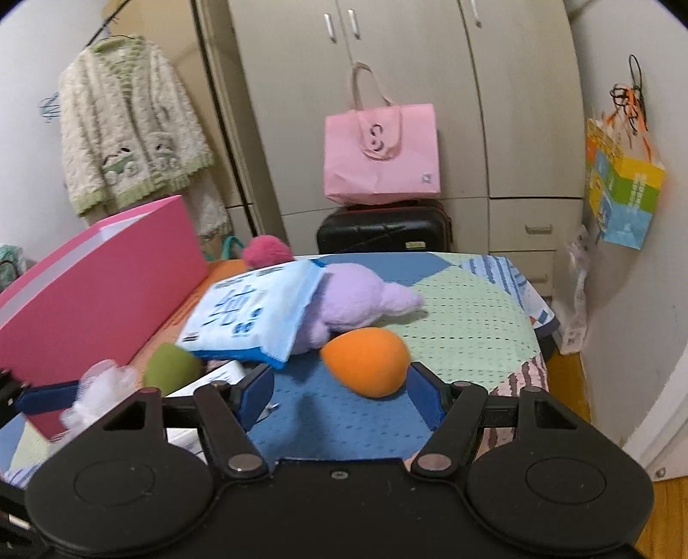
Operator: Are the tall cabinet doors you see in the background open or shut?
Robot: The tall cabinet doors are shut.
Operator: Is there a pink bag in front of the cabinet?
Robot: Yes, a pink bag is sitting in front of the cabinet.
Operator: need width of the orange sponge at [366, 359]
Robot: I'd estimate 4.4 centimeters.
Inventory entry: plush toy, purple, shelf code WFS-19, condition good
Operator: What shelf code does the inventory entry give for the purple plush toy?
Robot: WFS-19
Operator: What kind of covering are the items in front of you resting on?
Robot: They are resting on a patchwork-style fabric cover with blue, green and other colored sections.
